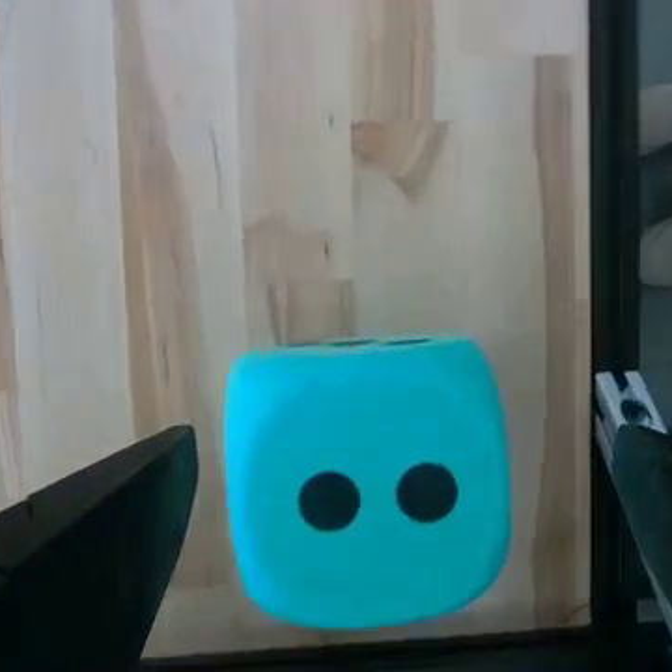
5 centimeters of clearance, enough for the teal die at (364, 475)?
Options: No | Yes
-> No
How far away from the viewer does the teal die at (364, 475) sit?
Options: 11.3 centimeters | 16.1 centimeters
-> 16.1 centimeters
